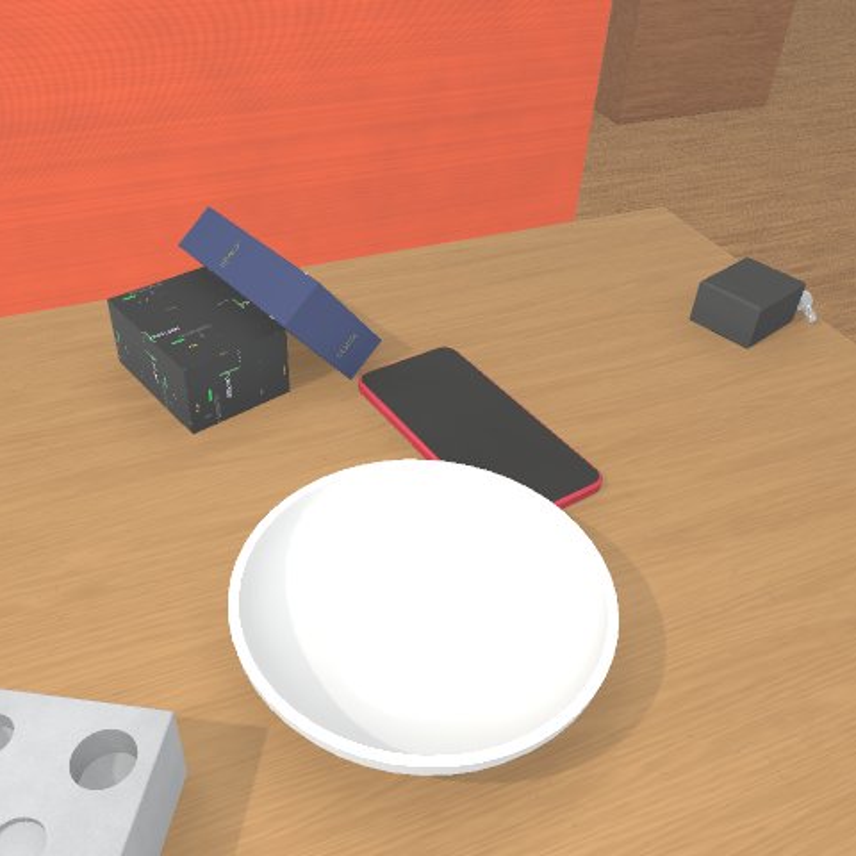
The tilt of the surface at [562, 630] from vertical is 53 deg.
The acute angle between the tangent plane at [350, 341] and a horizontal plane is 90 deg.
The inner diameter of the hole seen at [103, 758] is 2.4 centimetres.
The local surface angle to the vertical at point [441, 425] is 90 deg.
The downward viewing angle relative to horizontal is 39 deg.
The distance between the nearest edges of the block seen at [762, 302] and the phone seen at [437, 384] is 17.7 centimetres.
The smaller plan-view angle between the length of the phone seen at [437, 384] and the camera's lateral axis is 56 deg.
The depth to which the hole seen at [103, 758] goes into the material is 1.6 centimetres.
